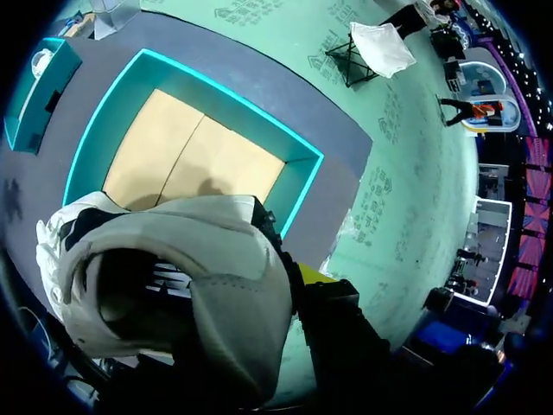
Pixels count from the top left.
Query: For my depth test, please say which of the point at <324, 201> and the point at <420, 219> is the farther object.
Result: the point at <420, 219>
Query: I'd like to know the distance between the point at <324, 201> and the point at <270, 132>.
Result: 25.5 centimeters
Query: The point at <284, 149> — depth?
Result: 33.4 centimeters
